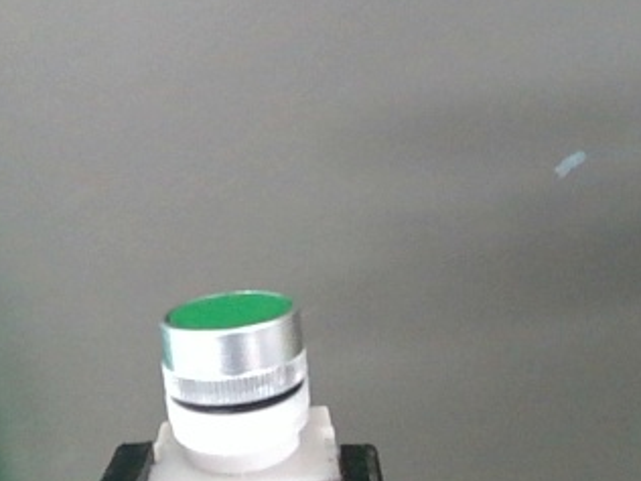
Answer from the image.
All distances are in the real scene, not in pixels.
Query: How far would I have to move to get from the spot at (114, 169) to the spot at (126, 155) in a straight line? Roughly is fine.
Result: 1 cm
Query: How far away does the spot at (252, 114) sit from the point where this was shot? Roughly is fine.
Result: 39 cm
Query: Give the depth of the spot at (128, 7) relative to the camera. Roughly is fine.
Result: 37 cm
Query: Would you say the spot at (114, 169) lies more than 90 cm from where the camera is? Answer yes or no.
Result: no
